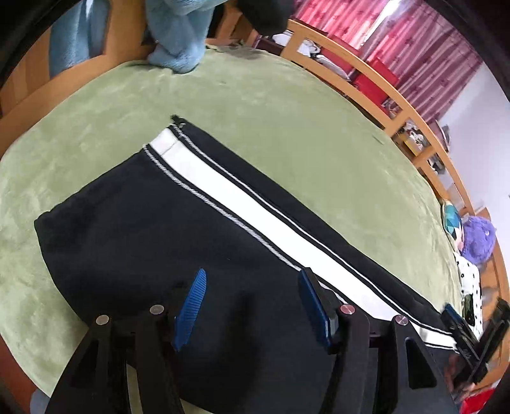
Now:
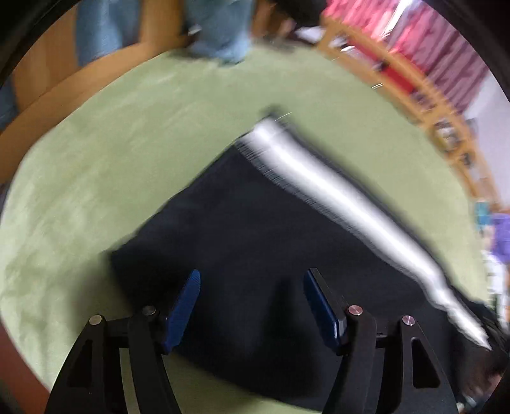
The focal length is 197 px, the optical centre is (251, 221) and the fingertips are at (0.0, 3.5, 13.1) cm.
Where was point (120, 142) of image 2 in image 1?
[74, 143]
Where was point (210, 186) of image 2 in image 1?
[112, 181]
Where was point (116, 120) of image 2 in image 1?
[74, 124]
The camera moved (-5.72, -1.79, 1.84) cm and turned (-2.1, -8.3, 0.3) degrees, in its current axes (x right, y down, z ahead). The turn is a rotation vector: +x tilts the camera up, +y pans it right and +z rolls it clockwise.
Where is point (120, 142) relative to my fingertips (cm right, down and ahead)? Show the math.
Match in image 1: (74, 143)
Lens distortion: too large to triangulate
Estimated depth ≈ 15.2 cm
Right of the camera ≈ -13.1 cm
Down from the camera ≈ -7.9 cm
From the fingertips = (right, down, depth) − fingertips = (-13.1, -7.9, 15.2) − (0.0, 3.5, 13.1) = (-13.1, -11.4, 2.1) cm
Between the fingers? no
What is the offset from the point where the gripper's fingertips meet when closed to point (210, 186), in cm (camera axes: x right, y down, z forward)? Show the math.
Match in image 1: (112, 181)
Lens distortion: too large to triangulate
Estimated depth ≈ 13.8 cm
Right of the camera = (x − centre x) × depth / focal length = (210 − 251) × 13.8 / 197 = -2.9 cm
Down from the camera = (y − centre y) × depth / focal length = (186 − 221) × 13.8 / 197 = -2.5 cm
From the fingertips = (right, down, depth) − fingertips = (-2.9, -2.5, 13.8) − (0.0, 3.5, 13.1) = (-2.9, -6.0, 0.7) cm
Between the fingers? no
